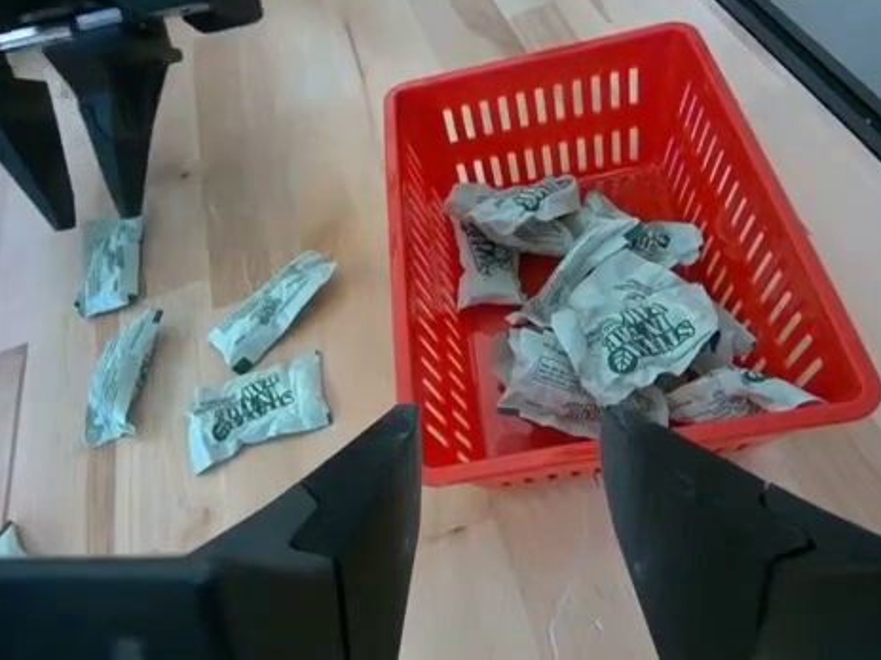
If the pale green packet @ (107, 293) slid a bit leftward in the camera's view, would the room between it and the gripper become larger or smaller?
larger
If the hand sits mid-frame, which side of it, left or right, has less room to spare because of the red basket @ (610, 110)?
right
Sweeping sideways from the photo's centre, which direction gets you to the pale green packet @ (107, 293) before you hit the edge, right or left?
left
